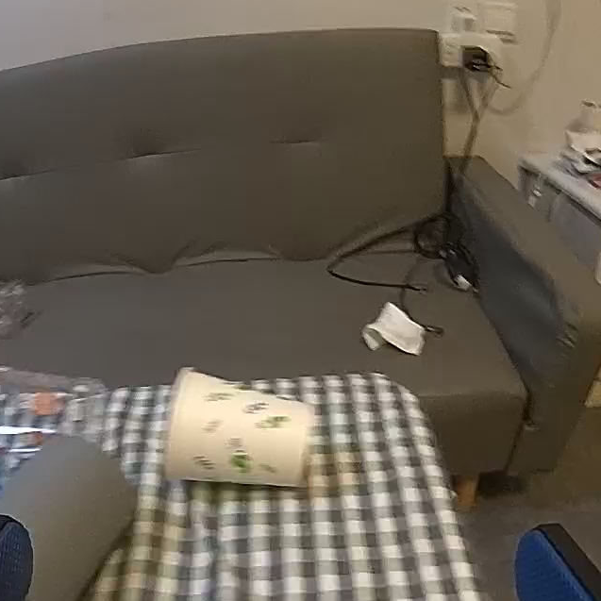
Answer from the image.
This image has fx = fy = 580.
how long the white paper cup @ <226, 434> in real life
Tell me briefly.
The true length of the white paper cup @ <226, 434>, not its pixel size, is 8.3 cm.
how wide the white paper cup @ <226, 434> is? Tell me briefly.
From the image, the width of the white paper cup @ <226, 434> is estimated at 5.6 cm.
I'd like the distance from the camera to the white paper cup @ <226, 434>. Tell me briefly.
The camera sees the white paper cup @ <226, 434> at a depth of 33.4 cm.
